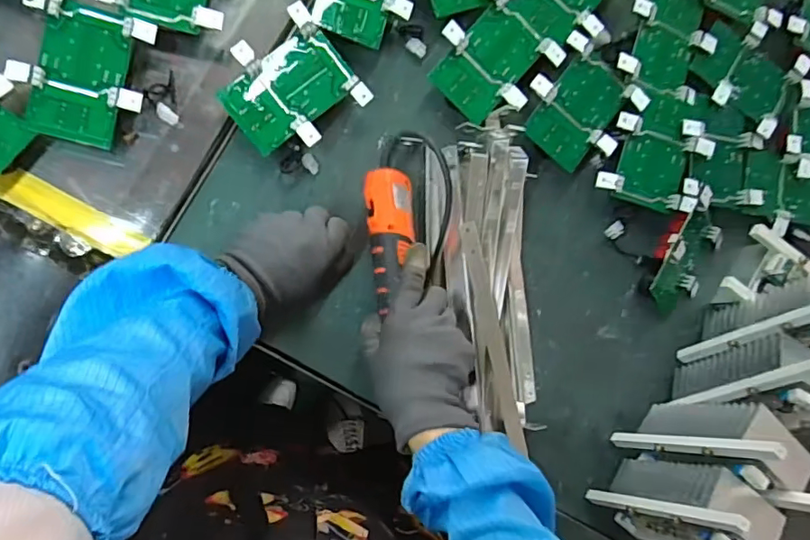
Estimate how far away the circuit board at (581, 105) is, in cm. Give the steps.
Edges: (611, 65), (543, 153)
Physical size ≈ 11.5 cm
Apparent size = √((611 - 543)² + (153 - 65)²) = 111 px
Focal length ≈ 540 px
Depth = focal length · physical size / apparent size = 540 · 11.5 / 111 = 55.9 cm
